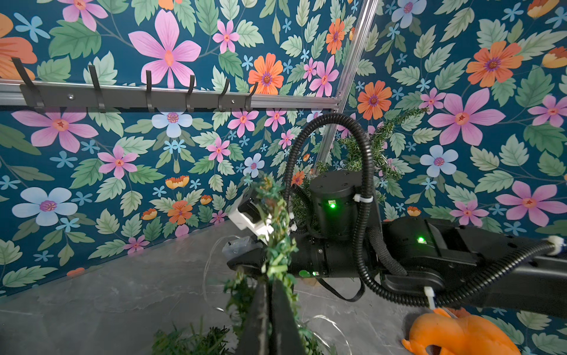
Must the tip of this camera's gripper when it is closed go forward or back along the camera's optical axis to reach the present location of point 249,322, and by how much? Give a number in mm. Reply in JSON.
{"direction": "back", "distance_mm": 29}

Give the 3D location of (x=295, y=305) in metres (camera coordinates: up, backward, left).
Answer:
(-0.054, -0.090, -0.010)

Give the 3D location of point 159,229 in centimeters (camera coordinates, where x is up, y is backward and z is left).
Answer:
(-13.9, -58.1, 33.5)

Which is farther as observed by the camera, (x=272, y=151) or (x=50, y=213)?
(x=272, y=151)

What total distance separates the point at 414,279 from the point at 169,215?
0.588 meters

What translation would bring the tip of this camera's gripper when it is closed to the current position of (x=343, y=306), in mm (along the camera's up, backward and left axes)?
(-275, -443, -189)

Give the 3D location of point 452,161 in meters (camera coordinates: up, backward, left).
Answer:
(0.046, -0.568, -0.515)

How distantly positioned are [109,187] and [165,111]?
21.1cm

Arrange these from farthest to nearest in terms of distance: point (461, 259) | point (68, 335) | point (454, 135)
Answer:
point (454, 135) > point (68, 335) > point (461, 259)

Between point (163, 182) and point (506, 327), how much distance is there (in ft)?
3.289

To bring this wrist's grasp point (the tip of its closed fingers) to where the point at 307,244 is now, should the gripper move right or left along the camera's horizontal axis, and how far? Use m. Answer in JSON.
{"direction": "right", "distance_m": 0.043}

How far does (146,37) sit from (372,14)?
26.29 inches

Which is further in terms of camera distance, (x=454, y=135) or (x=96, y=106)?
(x=454, y=135)

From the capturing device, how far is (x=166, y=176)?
0.525 metres

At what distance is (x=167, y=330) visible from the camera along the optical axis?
0.420 m

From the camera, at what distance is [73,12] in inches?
12.14

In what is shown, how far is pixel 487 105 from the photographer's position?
19.34 inches

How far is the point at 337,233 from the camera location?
0.730 ft

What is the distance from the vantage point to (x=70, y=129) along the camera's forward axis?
1.222 ft

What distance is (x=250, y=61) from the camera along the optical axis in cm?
50.6

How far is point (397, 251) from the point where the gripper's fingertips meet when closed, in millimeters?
175

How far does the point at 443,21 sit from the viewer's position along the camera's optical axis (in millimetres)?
521

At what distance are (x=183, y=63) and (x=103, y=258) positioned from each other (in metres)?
0.506

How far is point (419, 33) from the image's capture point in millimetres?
566

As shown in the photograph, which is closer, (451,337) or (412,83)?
(451,337)

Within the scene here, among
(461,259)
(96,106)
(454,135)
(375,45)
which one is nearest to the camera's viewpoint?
(461,259)

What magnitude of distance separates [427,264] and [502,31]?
59.3 cm
